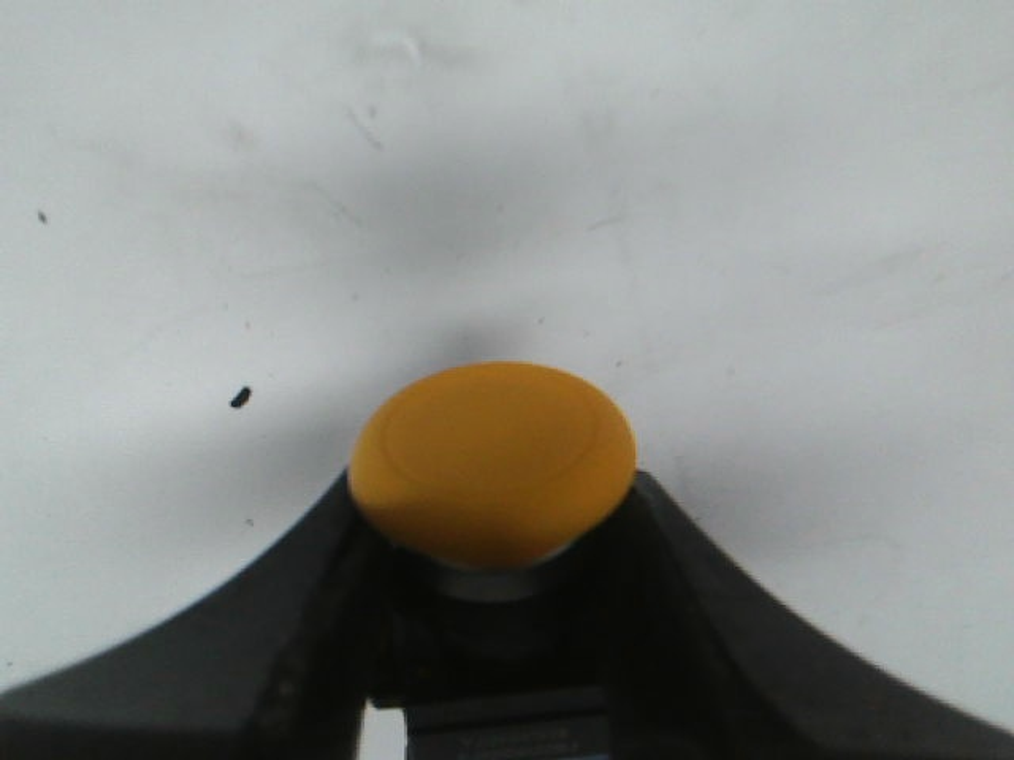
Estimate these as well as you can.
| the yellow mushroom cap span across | 0.039 m |
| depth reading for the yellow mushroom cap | 0.104 m |
